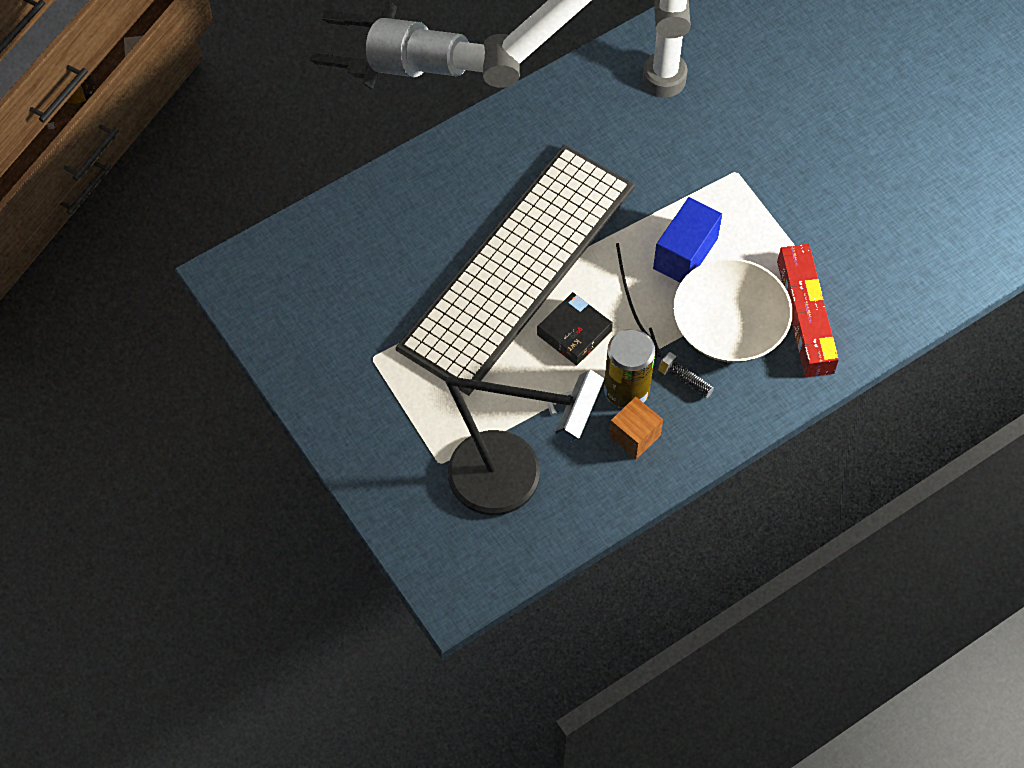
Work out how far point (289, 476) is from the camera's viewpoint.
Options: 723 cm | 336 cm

336 cm

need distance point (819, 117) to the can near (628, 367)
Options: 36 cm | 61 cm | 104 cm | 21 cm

61 cm

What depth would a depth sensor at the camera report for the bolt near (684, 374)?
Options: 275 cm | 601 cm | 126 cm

275 cm

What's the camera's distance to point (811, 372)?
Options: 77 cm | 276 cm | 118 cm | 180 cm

276 cm

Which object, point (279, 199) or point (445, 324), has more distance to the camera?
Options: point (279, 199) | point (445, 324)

point (279, 199)

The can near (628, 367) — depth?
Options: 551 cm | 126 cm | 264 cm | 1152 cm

264 cm

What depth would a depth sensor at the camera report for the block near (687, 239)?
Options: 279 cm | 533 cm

279 cm

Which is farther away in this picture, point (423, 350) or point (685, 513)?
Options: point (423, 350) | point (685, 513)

point (685, 513)

